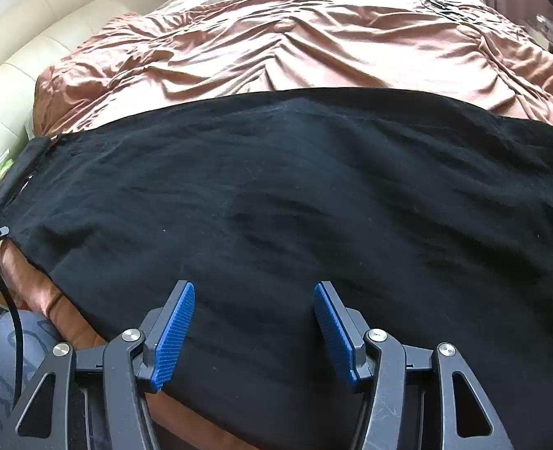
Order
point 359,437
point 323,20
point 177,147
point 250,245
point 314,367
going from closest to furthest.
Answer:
point 359,437 < point 314,367 < point 250,245 < point 177,147 < point 323,20

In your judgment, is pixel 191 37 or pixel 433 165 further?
pixel 191 37

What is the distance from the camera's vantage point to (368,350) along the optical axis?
0.251ft

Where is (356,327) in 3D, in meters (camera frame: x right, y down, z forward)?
(0.029, 0.036, 0.086)

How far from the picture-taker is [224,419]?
0.099 metres

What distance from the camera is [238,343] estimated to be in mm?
118

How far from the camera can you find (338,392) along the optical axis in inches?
3.99

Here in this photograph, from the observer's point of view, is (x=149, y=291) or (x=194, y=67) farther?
(x=194, y=67)

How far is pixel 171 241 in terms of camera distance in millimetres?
162

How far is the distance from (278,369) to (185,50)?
0.598 metres

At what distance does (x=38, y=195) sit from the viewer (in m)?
0.275

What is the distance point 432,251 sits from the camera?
0.125 metres

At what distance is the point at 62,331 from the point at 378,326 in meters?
0.241

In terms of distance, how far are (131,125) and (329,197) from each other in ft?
0.899

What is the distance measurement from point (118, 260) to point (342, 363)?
0.161 meters

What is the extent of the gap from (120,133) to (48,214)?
0.457 ft

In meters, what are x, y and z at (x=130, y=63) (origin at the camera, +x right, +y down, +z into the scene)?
(-0.361, -0.413, 0.498)

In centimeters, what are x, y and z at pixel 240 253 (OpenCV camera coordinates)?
(-2.1, 1.6, 14.8)

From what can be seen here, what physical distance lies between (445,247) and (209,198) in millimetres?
153

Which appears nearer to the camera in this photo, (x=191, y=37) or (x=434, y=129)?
(x=434, y=129)

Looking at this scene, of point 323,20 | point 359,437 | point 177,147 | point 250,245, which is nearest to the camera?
point 359,437

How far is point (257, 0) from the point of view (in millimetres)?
567

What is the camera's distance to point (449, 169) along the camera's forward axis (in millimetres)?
146
